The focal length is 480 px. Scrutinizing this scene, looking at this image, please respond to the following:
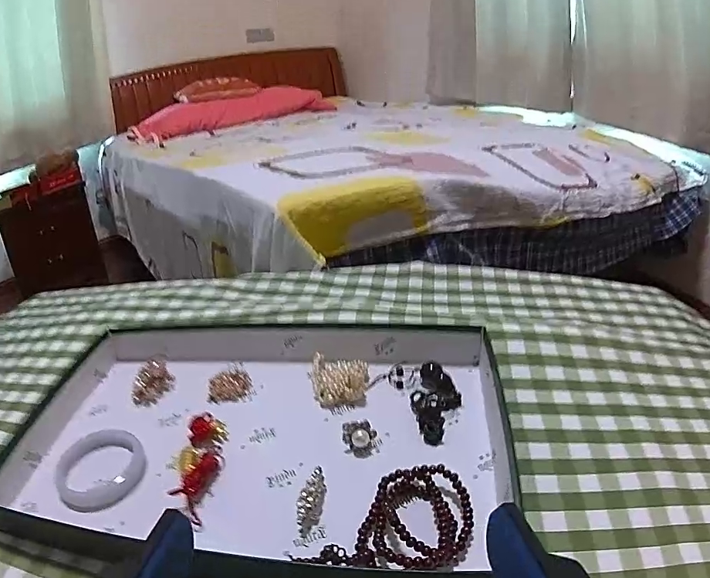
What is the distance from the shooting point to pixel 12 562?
0.654 feet

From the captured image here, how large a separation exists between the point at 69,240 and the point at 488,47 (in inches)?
78.79

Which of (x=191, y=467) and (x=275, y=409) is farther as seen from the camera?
(x=275, y=409)

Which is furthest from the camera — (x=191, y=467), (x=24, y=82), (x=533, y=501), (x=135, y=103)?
(x=135, y=103)

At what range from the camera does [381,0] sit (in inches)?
91.27

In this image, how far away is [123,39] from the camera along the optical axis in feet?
6.805

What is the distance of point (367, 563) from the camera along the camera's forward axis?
204mm

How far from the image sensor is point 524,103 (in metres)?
1.709

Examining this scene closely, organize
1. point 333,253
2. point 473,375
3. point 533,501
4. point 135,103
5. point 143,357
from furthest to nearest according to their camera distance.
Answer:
point 135,103
point 333,253
point 143,357
point 473,375
point 533,501

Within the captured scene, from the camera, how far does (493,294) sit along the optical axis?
1.701 ft

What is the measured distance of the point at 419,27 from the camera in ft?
7.121

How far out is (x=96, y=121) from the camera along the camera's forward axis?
2025 millimetres

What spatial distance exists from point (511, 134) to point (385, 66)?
151.5cm

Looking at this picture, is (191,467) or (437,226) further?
(437,226)

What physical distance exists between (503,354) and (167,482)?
27.2 centimetres

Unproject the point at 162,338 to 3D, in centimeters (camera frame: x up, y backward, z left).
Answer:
(-3.8, -38.5, 16.6)

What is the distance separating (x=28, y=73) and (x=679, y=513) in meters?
2.692

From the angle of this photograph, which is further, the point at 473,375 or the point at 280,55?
the point at 280,55

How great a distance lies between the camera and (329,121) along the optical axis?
1631 millimetres

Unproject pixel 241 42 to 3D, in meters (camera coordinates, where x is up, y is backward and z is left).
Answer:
(1.481, -2.464, 0.630)

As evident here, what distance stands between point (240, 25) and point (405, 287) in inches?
100.66

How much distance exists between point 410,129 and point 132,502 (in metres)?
1.222

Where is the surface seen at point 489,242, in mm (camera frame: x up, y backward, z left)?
(84, -774, -224)
